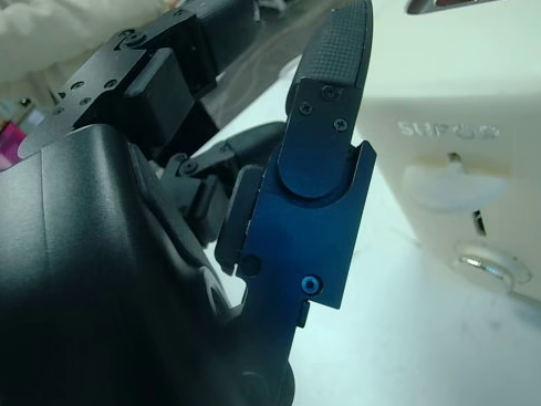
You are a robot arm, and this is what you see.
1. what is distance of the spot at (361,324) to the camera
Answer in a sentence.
Its depth is about 169 millimetres.
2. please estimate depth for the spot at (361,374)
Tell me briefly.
154 millimetres.
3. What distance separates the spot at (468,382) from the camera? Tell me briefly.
Somewhere near 130 millimetres.
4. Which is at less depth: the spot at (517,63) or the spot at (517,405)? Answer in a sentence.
The spot at (517,63) is closest.
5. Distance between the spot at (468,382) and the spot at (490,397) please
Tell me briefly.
Estimated: 8 millimetres.
